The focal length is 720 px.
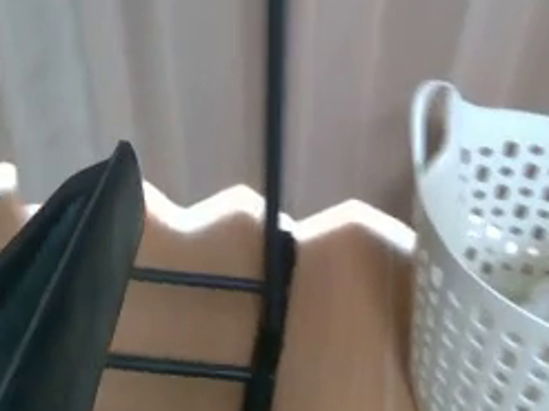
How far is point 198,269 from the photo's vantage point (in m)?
1.18

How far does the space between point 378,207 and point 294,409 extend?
1.401 ft

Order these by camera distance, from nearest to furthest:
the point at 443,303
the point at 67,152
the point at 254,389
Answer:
the point at 443,303
the point at 254,389
the point at 67,152

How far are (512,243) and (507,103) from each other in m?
0.22

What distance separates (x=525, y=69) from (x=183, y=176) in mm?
587

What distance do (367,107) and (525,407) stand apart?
21.70 inches

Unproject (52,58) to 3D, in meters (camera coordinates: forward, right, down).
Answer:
(1.110, -0.329, -0.220)

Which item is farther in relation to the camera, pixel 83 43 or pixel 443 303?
pixel 83 43

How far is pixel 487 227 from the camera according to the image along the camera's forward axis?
1.02 metres

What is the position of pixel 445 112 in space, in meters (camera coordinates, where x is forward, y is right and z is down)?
(0.881, 0.217, -0.117)

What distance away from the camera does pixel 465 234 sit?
1014 millimetres

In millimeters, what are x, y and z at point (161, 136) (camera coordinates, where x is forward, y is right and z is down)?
(1199, -181, -112)

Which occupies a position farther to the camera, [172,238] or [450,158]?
[172,238]

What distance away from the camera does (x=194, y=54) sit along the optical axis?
110.1 centimetres

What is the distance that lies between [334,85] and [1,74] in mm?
492

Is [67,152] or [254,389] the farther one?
[67,152]

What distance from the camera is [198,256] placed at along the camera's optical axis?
3.947 feet

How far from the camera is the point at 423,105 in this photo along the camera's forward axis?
80.6cm

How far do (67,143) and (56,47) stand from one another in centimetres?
16.9

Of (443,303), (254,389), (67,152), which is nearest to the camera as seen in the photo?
(443,303)

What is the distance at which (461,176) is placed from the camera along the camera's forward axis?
0.95 metres

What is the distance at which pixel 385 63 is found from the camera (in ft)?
3.46

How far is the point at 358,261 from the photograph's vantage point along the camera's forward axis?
3.960ft
